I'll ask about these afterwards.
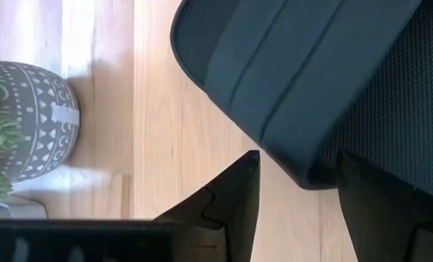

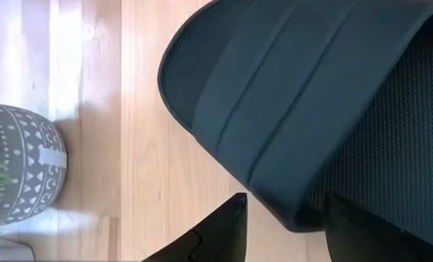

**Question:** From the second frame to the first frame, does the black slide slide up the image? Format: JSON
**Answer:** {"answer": "yes"}

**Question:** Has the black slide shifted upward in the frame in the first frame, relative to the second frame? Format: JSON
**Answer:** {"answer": "yes"}

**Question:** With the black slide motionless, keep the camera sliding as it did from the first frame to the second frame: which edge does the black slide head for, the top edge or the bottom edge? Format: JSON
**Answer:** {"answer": "the bottom edge"}

